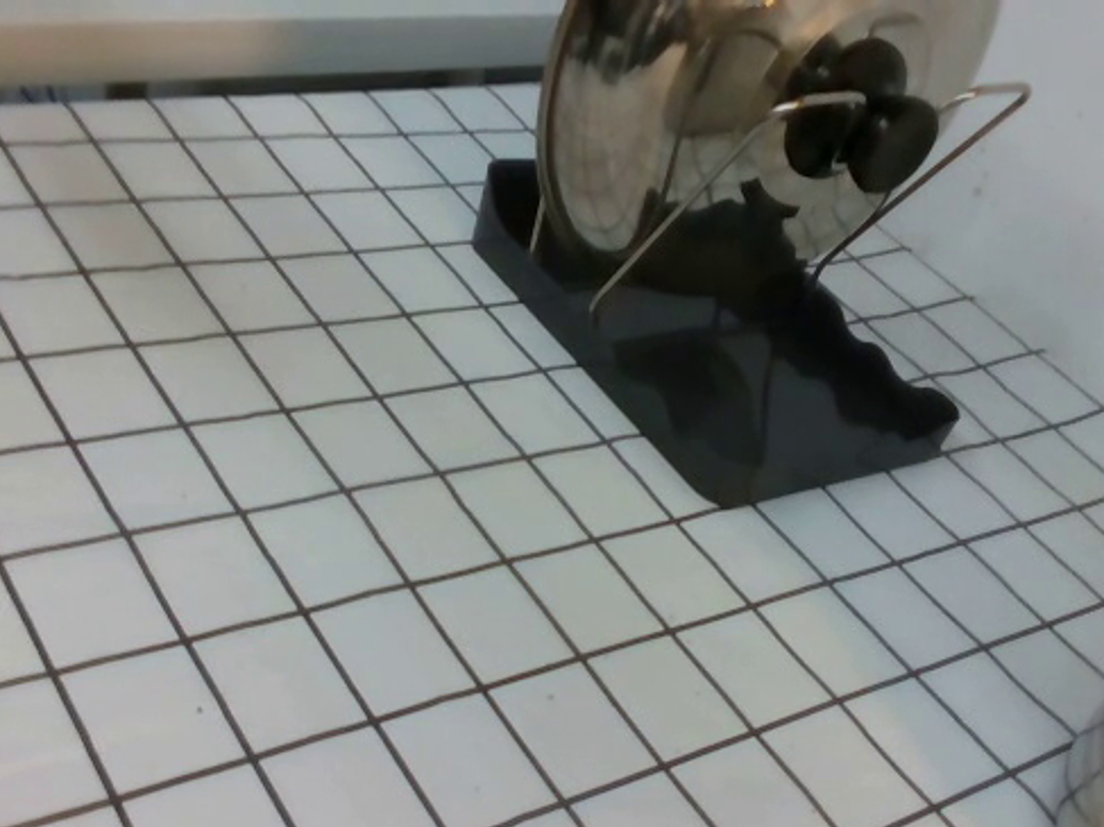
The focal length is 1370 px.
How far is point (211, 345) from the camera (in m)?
0.534
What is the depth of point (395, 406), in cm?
53.8
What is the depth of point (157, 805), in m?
0.375
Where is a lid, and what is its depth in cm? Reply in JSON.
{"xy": [656, 84], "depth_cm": 49.5}
